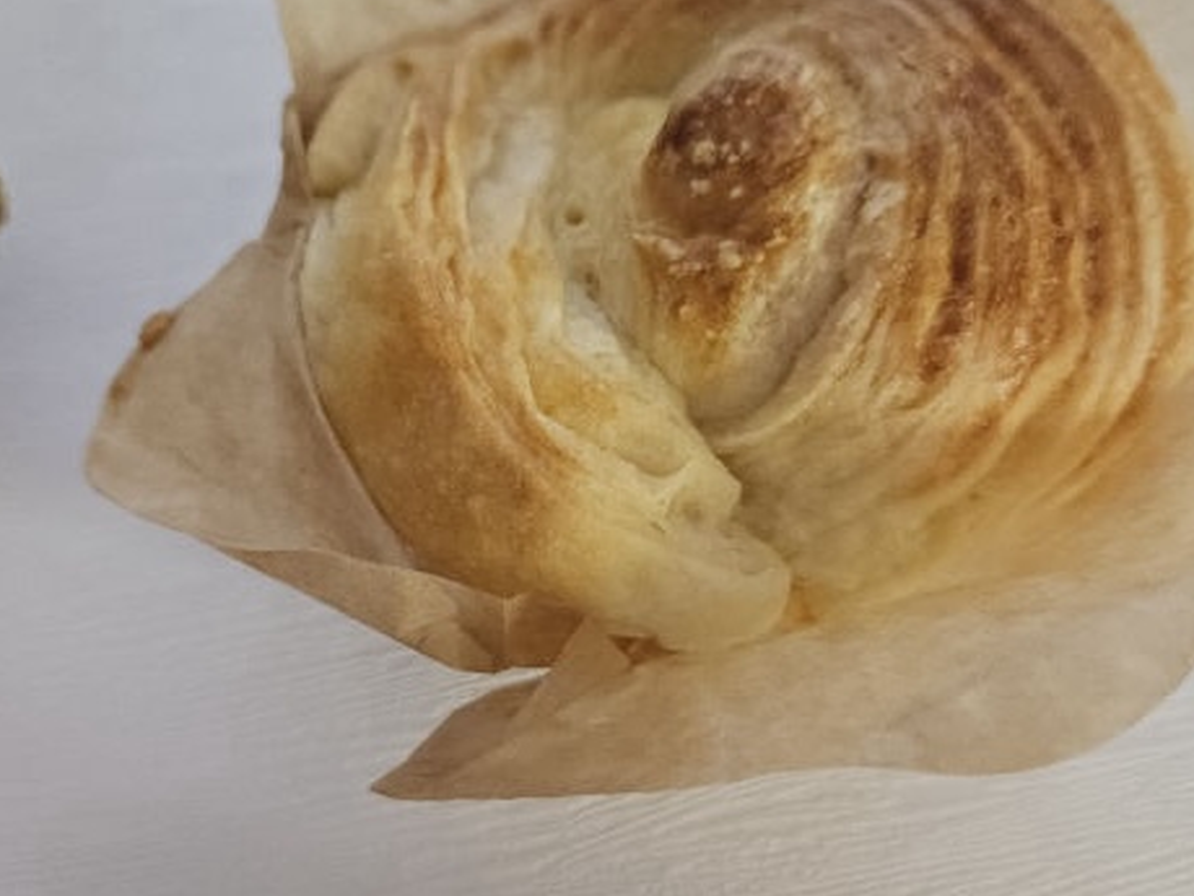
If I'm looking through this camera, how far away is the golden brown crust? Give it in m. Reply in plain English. Looking through the camera, the golden brown crust is about 0.26 m away.
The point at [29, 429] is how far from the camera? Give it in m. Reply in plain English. The range from the camera to the point at [29, 429] is 0.30 m.
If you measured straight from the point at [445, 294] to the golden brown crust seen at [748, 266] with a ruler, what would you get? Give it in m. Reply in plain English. The 3D distance between the point at [445, 294] and the golden brown crust seen at [748, 266] comes to 0.03 m.
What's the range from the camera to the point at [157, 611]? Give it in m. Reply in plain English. The point at [157, 611] appears at a camera distance of 0.29 m.
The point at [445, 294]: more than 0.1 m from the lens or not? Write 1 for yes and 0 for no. 1
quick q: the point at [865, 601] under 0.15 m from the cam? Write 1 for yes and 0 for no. 0
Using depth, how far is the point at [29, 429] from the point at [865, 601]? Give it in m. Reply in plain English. The vector from the point at [29, 429] to the point at [865, 601] has a length of 0.10 m.
